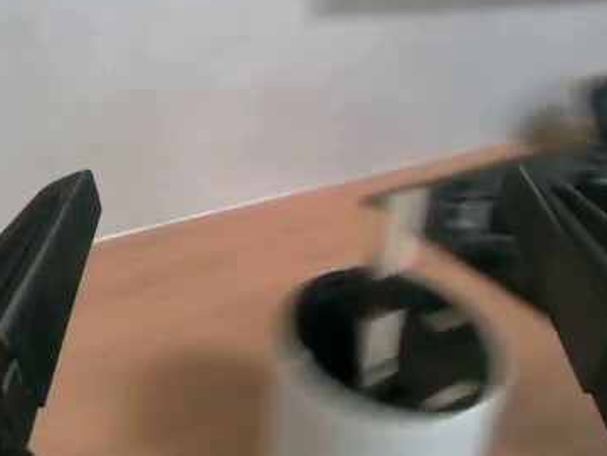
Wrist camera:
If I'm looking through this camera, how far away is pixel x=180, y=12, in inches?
25.5in
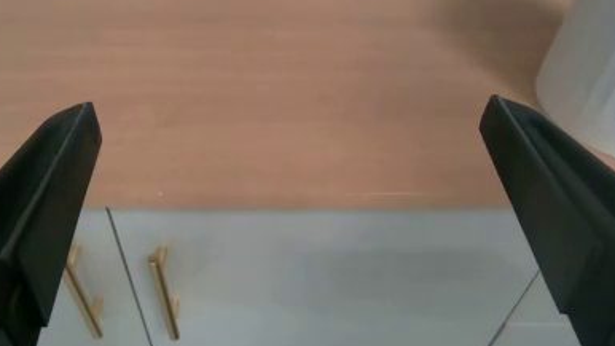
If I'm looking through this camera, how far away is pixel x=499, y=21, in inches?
22.3in
